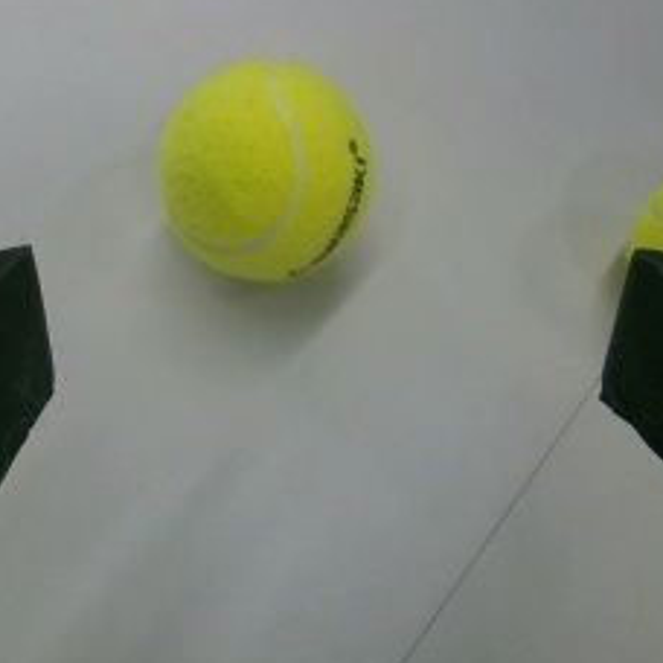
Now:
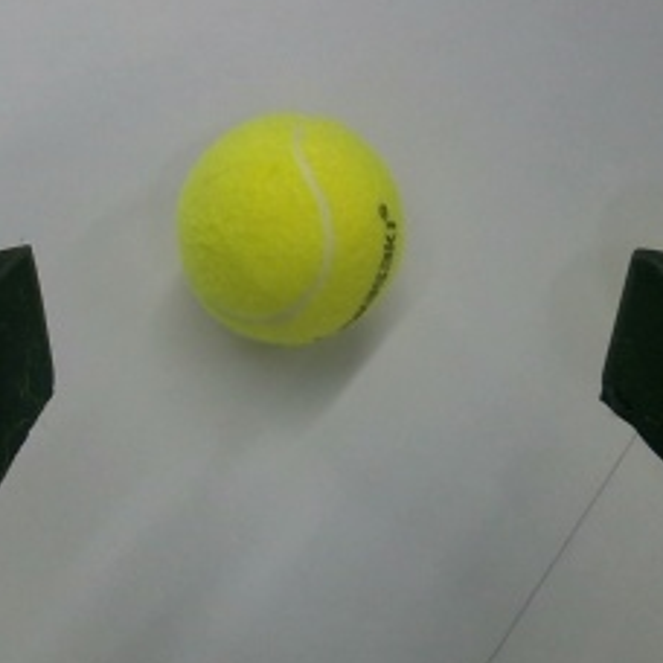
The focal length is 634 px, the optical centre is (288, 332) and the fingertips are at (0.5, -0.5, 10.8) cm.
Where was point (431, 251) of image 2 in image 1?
[405, 204]
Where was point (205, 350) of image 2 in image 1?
[189, 291]
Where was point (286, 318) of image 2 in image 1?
[261, 245]
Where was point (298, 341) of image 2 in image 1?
[274, 276]
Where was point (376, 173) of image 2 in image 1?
[347, 112]
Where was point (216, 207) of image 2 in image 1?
[196, 138]
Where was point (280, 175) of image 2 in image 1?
[256, 106]
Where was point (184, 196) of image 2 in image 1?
[167, 132]
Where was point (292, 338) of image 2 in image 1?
[268, 273]
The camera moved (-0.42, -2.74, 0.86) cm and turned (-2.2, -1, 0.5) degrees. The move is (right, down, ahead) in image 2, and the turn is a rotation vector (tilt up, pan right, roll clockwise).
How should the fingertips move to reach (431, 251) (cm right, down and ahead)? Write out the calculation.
Same point in image 1: (405, 204)
Lens distortion: small
With the camera's turn undone = (405, 204) rotated by (2.2, 1, -0.5) degrees = (416, 177)
Disparity in y = 177 - 251 = -74 px
Pixels from centre = 177 - 332 = -155 px
Depth = (focal length × move down - pixels from centre × move ahead) / disparity = (634 × (-2.74) - (-155) × 0.86) / (-74) = (-1737.16 - (-133.3)) / (-74) = -1603.86 / (-74) = 21.7 cm
Right of the camera = (x - centre x) × depth / focal length = (431 - 288) × 21.7 / 634 = 4.9 cm
Down from the camera = (y - centre y) × depth / focal length = (251 - 332) × 21.7 / 634 = -2.8 cm
From the fingertips = (right, down, depth) - fingertips = (4.9, -2.8, 21.7) - (0.5, -0.5, 10.8) = (4.4, -2.3, 10.9) cm
If I closed now, would that point be between the fingertips? no
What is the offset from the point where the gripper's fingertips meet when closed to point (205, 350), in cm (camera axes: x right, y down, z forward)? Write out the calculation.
Same point in image 1: (189, 291)
Lens distortion: small
With the camera's turn undone = (189, 291) rotated by (2.2, 1, -0.5) degrees = (200, 267)
Disparity in y = 267 - 350 = -83 px
Pixels from centre = 267 - 332 = -65 px
Depth = (focal length × move down - pixels from centre × move ahead) / disparity = (634 × (-2.74) - (-65) × 0.86) / (-83) = (-1737.16 - (-55.9)) / (-83) = -1681.26 / (-83) = 20.3 cm
Right of the camera = (x - centre x) × depth / focal length = (205 - 288) × 20.3 / 634 = -2.7 cm
Down from the camera = (y - centre y) × depth / focal length = (350 - 332) × 20.3 / 634 = 0.6 cm
From the fingertips = (right, down, depth) - fingertips = (-2.7, 0.6, 20.3) - (0.5, -0.5, 10.8) = (-3.2, 1.1, 9.5) cm
If I closed now, would that point be between the fingertips? no
